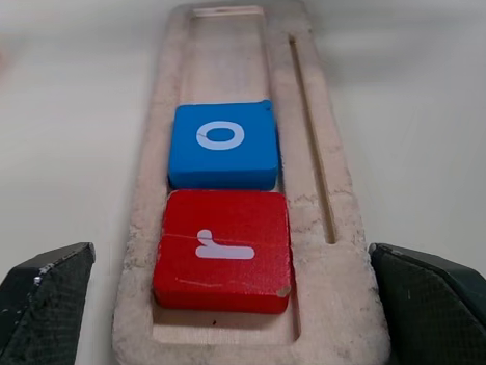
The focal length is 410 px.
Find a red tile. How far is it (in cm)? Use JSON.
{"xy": [224, 249], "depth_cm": 8.8}
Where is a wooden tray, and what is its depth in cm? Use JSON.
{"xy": [233, 53], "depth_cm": 14.9}
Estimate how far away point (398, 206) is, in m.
0.102
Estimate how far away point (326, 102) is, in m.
0.124
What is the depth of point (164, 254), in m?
0.089
